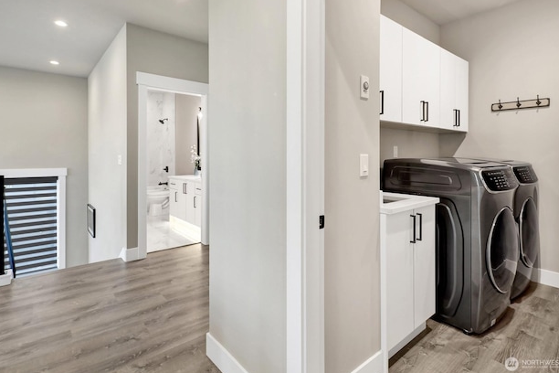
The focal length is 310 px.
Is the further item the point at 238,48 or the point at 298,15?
the point at 238,48

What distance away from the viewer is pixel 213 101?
1722mm

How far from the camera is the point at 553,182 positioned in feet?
9.19

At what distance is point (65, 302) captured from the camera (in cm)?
252

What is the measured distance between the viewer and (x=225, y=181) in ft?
5.39

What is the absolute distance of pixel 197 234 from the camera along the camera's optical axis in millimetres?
4628

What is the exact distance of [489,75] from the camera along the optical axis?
3098 mm

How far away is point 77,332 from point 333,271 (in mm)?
1832

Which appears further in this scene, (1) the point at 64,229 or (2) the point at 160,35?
(1) the point at 64,229

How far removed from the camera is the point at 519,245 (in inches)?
96.7

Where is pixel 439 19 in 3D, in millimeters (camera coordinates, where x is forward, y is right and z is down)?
(3262, 1680, -1748)

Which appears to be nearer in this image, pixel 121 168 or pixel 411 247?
pixel 411 247

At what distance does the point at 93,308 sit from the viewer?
7.94 feet

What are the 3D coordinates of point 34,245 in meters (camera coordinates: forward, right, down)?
(5.45, -4.26, 1.02)

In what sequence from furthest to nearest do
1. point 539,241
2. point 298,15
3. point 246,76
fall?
1. point 539,241
2. point 246,76
3. point 298,15

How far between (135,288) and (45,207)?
3.86m

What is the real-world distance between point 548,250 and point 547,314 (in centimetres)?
82

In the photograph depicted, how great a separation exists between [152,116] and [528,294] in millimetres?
6269

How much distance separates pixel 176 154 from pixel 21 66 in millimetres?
2758

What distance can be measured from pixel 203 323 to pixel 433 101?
2.56 metres

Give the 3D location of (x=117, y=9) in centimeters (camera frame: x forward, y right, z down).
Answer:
(302, -157, -171)

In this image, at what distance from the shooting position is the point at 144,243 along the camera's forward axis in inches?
141

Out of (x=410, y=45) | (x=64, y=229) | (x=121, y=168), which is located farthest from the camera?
(x=64, y=229)
